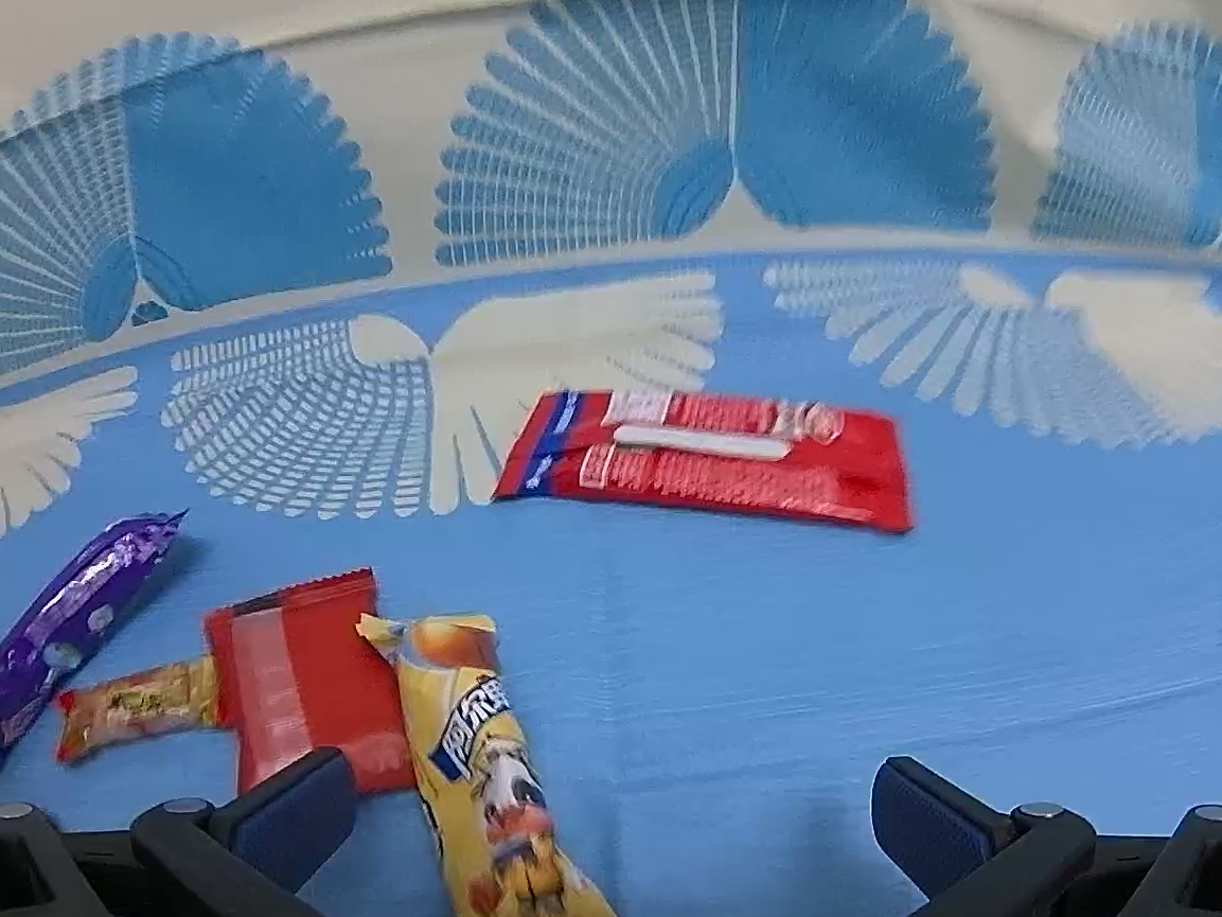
between the yellow bar near 508,786 and the flat red packet which is further from camera
Answer in a sentence. The flat red packet is further.
Camera-to-purple bar near 73,627 range? Tell me briefly. 221mm.
The flat red packet: how long? Tell me briefly. Roughly 141mm.
Depth reading at the cloth? Answer in a sentence. I'd say 199mm.
